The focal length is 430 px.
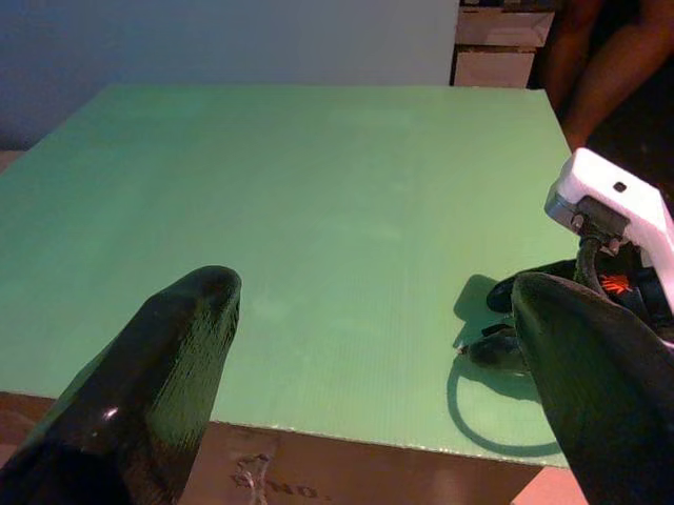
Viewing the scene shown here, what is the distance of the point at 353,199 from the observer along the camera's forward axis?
40.8cm

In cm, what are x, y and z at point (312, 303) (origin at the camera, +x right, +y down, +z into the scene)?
(-2.2, 3.5, 32.5)

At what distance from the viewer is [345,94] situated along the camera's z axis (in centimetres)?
56.2

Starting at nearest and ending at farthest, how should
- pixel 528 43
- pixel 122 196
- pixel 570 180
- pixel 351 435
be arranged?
pixel 570 180 < pixel 351 435 < pixel 122 196 < pixel 528 43

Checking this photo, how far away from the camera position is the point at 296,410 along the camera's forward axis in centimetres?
26.8

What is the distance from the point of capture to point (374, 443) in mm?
257

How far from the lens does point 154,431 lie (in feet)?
0.20

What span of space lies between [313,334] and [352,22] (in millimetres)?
397

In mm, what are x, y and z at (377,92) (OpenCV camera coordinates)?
(48, -221, 563)

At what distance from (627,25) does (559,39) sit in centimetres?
12.7

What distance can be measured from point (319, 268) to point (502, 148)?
10.25 inches

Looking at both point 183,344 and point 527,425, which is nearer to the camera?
point 183,344

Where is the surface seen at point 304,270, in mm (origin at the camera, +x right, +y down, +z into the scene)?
(-30, 11, 347)

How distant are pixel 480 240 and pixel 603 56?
0.85m

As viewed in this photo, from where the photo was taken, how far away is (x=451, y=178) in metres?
0.43

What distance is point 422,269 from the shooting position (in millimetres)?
347

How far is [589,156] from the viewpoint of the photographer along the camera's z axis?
0.708 ft

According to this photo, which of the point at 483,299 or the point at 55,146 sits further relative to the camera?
the point at 55,146

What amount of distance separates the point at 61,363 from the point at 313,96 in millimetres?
422

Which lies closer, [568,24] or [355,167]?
[355,167]

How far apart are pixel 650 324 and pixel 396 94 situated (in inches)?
17.30

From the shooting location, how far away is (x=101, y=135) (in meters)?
0.51

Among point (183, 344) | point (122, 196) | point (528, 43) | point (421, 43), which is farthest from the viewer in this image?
point (528, 43)
